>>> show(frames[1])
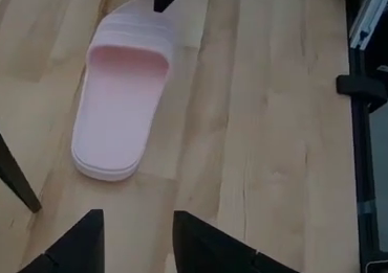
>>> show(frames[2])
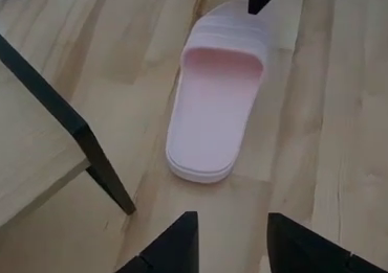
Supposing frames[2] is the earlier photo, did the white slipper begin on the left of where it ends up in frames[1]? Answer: no
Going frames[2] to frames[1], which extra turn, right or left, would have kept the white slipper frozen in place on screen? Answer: left
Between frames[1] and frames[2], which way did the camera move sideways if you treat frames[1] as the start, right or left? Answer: left
